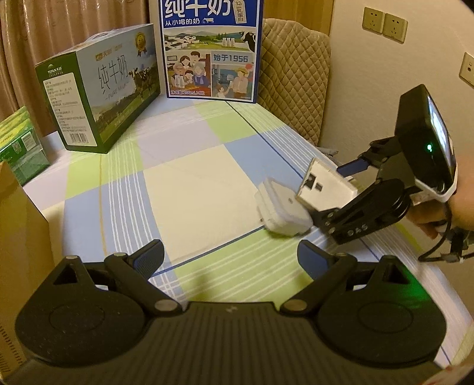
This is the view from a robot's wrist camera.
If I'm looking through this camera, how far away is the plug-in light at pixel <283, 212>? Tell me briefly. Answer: Close to 23 cm.
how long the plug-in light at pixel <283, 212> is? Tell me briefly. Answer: Looks like 8 cm.
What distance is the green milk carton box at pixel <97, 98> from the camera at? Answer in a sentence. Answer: Its depth is about 30 cm.
